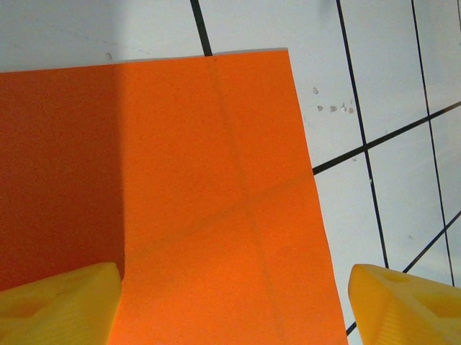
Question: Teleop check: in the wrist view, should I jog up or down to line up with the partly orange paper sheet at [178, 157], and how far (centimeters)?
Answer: Up by 2.9 centimetres.

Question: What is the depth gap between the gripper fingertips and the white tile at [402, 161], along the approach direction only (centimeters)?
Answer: Roughly 12.2 centimetres.

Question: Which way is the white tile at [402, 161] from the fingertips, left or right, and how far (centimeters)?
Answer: Right by 12.5 centimetres.

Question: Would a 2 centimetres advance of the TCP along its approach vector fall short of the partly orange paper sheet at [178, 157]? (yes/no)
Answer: Yes.

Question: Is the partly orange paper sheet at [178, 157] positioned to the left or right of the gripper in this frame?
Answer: Left.

